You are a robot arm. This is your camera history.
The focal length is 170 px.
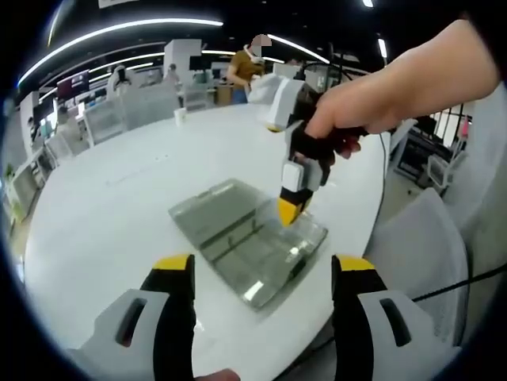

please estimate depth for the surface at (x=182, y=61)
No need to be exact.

About 390 centimeters from the camera.

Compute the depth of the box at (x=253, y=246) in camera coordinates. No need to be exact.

About 27 centimeters from the camera.

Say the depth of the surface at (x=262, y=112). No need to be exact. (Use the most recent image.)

That's 110 centimeters.

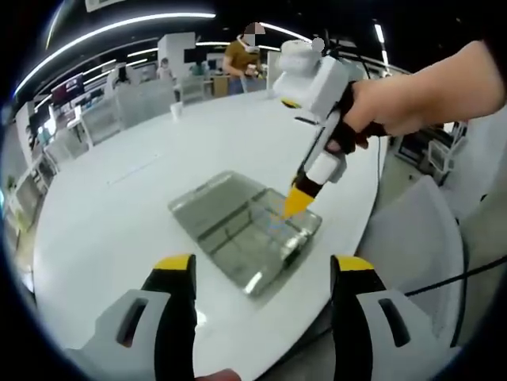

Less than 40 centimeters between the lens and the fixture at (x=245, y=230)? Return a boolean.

true

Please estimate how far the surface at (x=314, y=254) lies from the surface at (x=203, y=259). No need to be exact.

Straight line: 18 centimeters.

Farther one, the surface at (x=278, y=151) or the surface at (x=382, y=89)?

The surface at (x=278, y=151) is more distant.

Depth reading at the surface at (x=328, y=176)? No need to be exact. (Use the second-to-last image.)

I'd say 20 centimeters.

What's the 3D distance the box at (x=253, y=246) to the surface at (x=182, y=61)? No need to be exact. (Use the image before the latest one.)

That's roughly 599 centimeters.

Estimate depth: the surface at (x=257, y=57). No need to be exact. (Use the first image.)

Depth: 137 centimeters.

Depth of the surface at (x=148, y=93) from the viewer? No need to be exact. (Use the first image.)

That's 87 centimeters.

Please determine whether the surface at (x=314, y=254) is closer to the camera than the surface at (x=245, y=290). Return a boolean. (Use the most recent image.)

false

